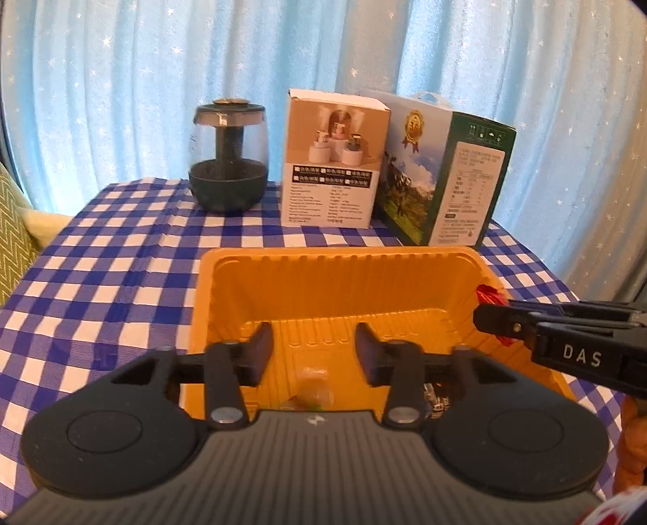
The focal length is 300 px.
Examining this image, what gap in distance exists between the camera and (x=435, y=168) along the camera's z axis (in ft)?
1.10

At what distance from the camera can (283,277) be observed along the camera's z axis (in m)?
0.26

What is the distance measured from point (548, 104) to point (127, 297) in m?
0.94

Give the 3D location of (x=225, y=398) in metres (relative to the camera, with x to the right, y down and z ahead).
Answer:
(-0.022, 0.035, 0.066)

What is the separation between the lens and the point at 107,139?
2.178ft

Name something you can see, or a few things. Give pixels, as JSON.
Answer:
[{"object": "small clear-wrapped snack", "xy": [314, 388]}]

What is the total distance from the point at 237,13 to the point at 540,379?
0.79 m

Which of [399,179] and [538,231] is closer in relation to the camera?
[399,179]

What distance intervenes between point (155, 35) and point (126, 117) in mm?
244

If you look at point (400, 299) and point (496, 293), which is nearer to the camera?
point (496, 293)

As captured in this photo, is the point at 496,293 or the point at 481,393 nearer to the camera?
the point at 481,393

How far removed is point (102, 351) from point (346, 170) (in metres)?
0.36

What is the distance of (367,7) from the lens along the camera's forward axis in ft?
1.38

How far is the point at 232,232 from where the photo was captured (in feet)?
1.32

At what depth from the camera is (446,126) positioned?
0.30 metres

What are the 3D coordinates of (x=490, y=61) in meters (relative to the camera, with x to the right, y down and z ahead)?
(0.389, -0.431, 0.480)

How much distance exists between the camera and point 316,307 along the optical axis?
0.28 meters

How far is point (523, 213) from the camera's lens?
71.4 cm
